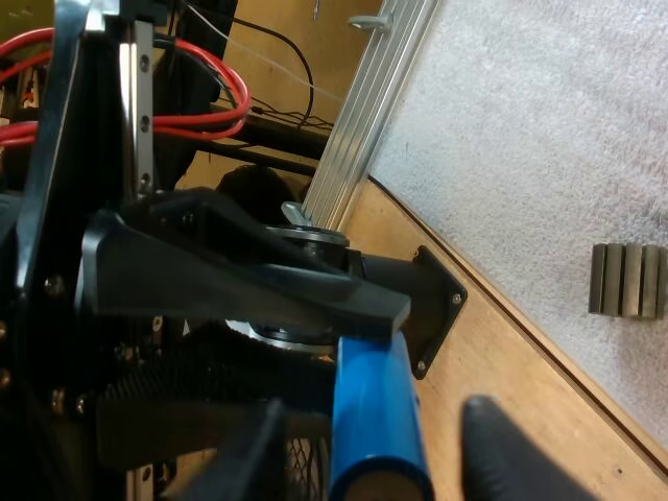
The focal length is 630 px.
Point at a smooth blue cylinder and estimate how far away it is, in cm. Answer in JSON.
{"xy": [377, 435], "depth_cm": 11.7}
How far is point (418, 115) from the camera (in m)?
0.601
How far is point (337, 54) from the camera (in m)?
2.214
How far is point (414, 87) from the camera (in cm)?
61.0
